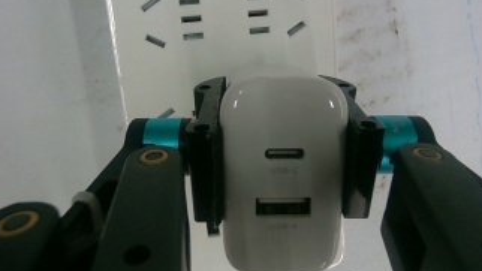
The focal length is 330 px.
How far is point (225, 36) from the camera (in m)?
0.124
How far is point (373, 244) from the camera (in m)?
0.177
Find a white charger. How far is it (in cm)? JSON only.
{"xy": [283, 114], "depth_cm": 8.3}
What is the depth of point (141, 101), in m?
0.126
